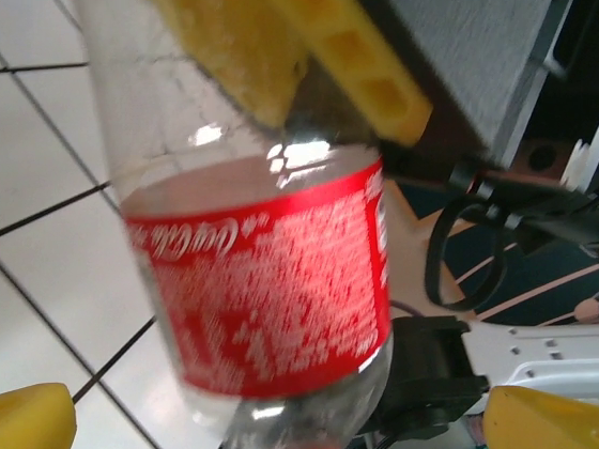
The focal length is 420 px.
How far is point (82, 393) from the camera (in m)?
0.240
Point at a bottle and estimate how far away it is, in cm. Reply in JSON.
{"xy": [245, 164], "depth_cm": 8.2}
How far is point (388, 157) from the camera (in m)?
0.118
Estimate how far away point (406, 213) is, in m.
0.619
